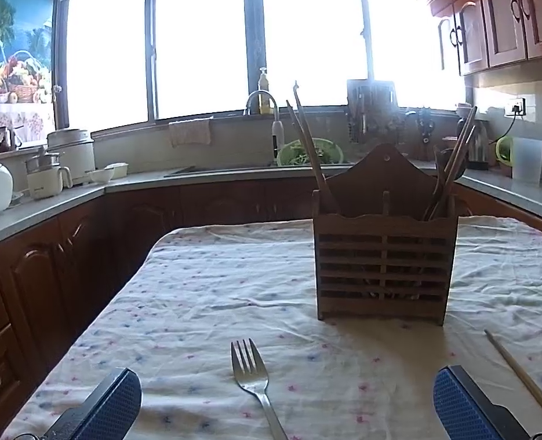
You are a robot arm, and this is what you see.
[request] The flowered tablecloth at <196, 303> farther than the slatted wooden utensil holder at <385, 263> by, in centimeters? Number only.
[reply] 8.3
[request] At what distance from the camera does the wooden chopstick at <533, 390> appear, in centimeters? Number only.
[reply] 21.5
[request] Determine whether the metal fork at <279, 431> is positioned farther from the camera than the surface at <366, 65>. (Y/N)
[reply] N.
